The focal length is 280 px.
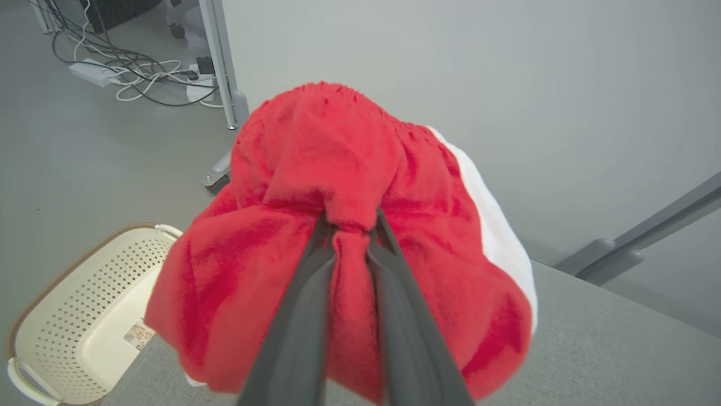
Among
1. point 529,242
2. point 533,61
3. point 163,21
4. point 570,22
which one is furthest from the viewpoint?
point 163,21

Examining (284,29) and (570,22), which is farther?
(284,29)

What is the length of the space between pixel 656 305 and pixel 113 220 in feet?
4.742

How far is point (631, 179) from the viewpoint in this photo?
0.474 m

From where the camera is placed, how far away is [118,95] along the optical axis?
1043 mm

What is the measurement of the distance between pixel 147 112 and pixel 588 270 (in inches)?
58.93

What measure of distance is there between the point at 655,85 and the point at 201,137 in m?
1.148

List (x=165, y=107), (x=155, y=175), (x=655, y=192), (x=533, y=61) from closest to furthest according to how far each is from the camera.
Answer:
1. (x=533, y=61)
2. (x=655, y=192)
3. (x=155, y=175)
4. (x=165, y=107)

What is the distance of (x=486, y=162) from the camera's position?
57.2cm

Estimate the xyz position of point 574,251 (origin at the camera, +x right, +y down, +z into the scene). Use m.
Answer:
(0.508, 0.115, 0.645)

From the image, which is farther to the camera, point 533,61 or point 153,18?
point 153,18

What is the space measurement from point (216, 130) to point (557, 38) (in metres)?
1.006

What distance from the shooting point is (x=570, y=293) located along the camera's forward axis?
35.8cm

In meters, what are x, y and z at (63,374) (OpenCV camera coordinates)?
(-0.538, 0.313, 0.465)

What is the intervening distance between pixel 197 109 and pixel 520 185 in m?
1.124

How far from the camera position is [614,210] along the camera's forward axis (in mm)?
529

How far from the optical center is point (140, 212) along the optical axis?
2.516ft

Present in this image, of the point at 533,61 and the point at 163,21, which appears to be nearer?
the point at 533,61

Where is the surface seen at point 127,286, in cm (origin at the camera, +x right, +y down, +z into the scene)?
(-53.4, 19.1, 61.3)

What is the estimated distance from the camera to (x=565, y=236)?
624 mm

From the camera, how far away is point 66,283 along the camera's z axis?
48.8cm

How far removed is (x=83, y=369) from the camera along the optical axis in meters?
0.519

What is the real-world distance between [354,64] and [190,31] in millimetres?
1369
